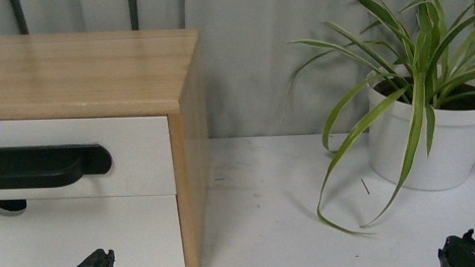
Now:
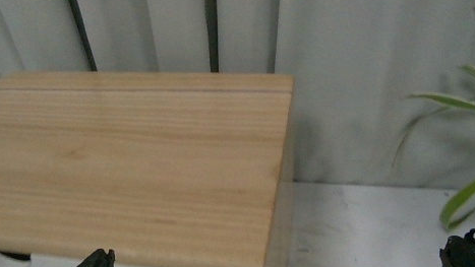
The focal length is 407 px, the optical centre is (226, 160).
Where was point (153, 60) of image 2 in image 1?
[81, 29]
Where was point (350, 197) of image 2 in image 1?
[256, 144]
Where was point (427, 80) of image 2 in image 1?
[302, 36]
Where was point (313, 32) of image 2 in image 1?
[213, 0]
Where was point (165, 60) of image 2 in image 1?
[92, 27]
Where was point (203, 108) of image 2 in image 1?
[128, 46]
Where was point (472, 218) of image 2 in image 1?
[349, 149]
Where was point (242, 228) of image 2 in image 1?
[162, 88]
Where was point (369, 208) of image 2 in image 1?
[271, 149]
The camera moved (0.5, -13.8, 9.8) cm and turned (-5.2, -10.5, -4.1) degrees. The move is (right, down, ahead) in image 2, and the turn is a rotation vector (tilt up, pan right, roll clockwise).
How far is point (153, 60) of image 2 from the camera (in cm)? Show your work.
In image 1: (81, 29)
Lens distortion: small
With the camera's turn undone = (81, 29) rotated by (5.2, 10.5, 4.1) degrees = (168, -14)
Shift in y = -14 - 60 = -74 px
Pixels from centre = -14 - 160 = -174 px
Depth = (focal length × move down - pixels from centre × move ahead) / shift = (407 × (-13.8) - (-174) × 9.8) / (-74) = (-5616.6 - (-1705.2)) / (-74) = -3911.4 / (-74) = 52.9 cm
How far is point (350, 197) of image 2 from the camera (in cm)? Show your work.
In image 1: (256, 144)
Lens distortion: small
With the camera's turn undone = (256, 144) rotated by (5.2, 10.5, 4.1) degrees = (336, 111)
Shift in y = 111 - 197 = -86 px
Pixels from centre = 111 - 160 = -49 px
Depth = (focal length × move down - pixels from centre × move ahead) / shift = (407 × (-13.8) - (-49) × 9.8) / (-86) = (-5616.6 - (-480.2)) / (-86) = -5136.4 / (-86) = 59.7 cm
